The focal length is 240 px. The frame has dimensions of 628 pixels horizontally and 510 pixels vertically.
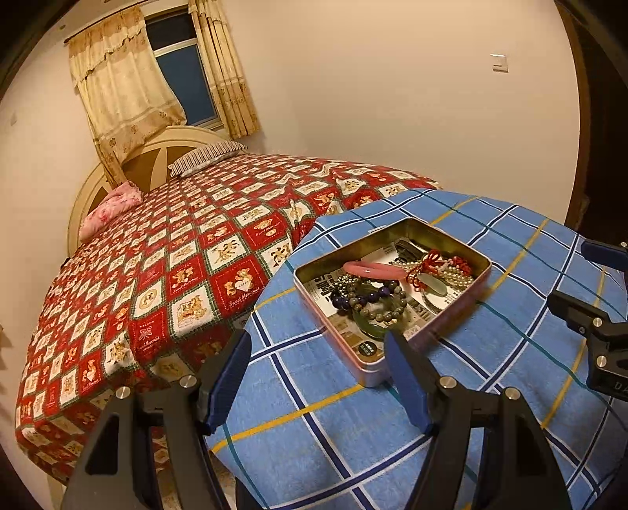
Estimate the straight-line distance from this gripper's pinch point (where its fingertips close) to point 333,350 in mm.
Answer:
123

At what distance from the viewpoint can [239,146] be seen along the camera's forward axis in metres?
1.688

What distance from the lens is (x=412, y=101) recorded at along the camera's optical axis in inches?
44.60

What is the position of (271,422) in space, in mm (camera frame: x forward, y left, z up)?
(184, 40, -137)

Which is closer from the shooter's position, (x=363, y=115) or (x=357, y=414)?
(x=357, y=414)

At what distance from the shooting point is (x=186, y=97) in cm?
153.3

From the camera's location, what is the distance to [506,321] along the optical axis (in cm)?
21.1

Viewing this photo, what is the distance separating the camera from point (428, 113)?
1099 mm

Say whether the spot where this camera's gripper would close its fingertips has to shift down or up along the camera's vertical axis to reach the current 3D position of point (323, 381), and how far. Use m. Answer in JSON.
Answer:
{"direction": "down", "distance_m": 0.072}

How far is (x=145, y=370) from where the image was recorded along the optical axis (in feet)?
1.060

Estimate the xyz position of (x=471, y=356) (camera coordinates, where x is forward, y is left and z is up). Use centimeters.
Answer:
(19.7, -15.7, -8.8)

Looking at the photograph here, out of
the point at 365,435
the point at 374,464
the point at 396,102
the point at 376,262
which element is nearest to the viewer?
the point at 374,464

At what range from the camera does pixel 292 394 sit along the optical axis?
0.205 m

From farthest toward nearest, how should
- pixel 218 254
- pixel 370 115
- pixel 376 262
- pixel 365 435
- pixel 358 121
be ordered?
pixel 358 121
pixel 370 115
pixel 218 254
pixel 376 262
pixel 365 435

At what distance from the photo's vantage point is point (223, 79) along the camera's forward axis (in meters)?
1.529

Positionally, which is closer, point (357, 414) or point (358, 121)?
point (357, 414)

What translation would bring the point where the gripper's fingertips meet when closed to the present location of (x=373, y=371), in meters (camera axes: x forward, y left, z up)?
(0.050, -0.047, -0.047)

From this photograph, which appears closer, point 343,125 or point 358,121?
point 358,121

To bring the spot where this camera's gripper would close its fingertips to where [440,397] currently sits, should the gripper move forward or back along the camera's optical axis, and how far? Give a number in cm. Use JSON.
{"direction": "back", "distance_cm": 6.4}

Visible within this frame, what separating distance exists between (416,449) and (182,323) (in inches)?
14.31

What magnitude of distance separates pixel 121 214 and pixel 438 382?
6.266 feet

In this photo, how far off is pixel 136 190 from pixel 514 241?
2079mm

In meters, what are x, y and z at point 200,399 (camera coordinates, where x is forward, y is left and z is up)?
(0.066, 0.039, -0.043)

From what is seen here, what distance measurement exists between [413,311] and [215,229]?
0.482 metres

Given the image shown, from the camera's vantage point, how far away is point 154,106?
1.331 m

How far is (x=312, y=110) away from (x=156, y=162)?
1473mm

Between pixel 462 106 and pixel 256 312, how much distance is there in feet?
4.657
